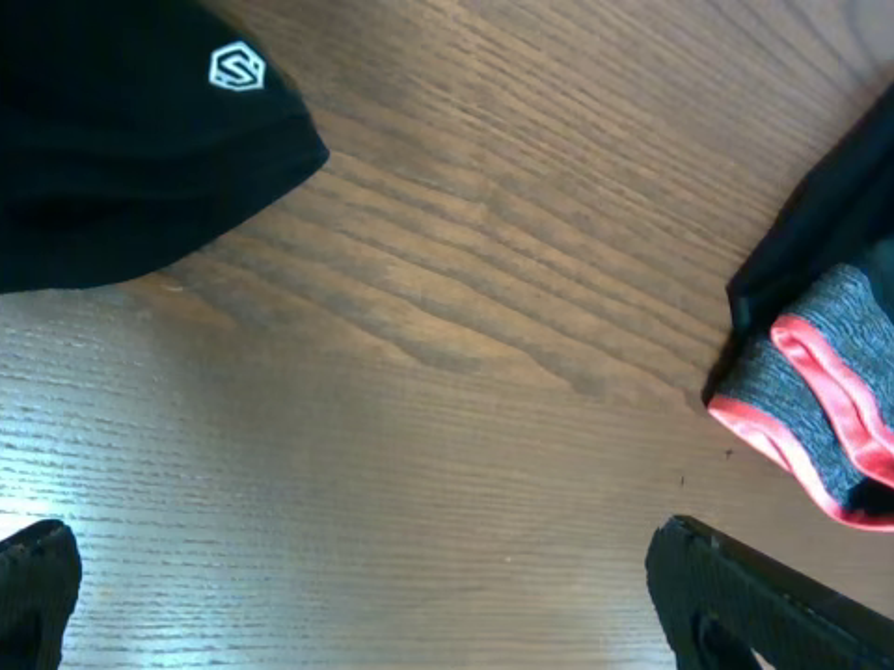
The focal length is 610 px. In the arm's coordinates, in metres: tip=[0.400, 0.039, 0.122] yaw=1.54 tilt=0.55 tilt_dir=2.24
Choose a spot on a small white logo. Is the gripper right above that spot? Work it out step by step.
Small white logo: at (239, 66)
Where the gripper would land: (203, 392)
Offset right in the picture ≈ 0.011 m
Offset up in the picture ≈ 0.108 m
Picture right, in the arm's axes = (cos(yaw), sin(yaw)) = (cos(1.54), sin(1.54)) = (0.031, 1.000)
Picture up, in the arm's axes = (-sin(yaw), cos(yaw)) = (-1.000, 0.031)
Move = offset right × picture right + offset up × picture up = 0.011 × (0.031, 1.000) + 0.108 × (-1.000, 0.031) = (-0.108, 0.014) m
New position = tip + move = (0.400, 0.039) + (-0.108, 0.014) = (0.292, 0.053) m
Length of the move = √((-0.108)² + 0.014²) = 0.109 m
Lined up (within 0.02 m)? 0.109 ≥ 0.02, so no
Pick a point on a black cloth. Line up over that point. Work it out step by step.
Black cloth: at (53, 185)
Where the gripper would land: (203, 392)
Offset right in the picture ≈ -0.044 m
Offset up in the picture ≈ 0.067 m
Picture right, in the arm's axes = (cos(yaw), sin(yaw)) = (cos(1.54), sin(1.54)) = (0.031, 1.000)
Picture up, in the arm's axes = (-sin(yaw), cos(yaw)) = (-1.000, 0.031)
Move = offset right × picture right + offset up × picture up = -0.044 × (0.031, 1.000) + 0.067 × (-1.000, 0.031) = (-0.068, -0.042) m
New position = tip + move = (0.400, 0.039) + (-0.068, -0.042) = (0.332, -0.003) m
Length of the move = √((-0.068)² + (-0.042)²) = 0.080 m
Already lined up (within 0.02 m)? 0.080 ≥ 0.02, so no
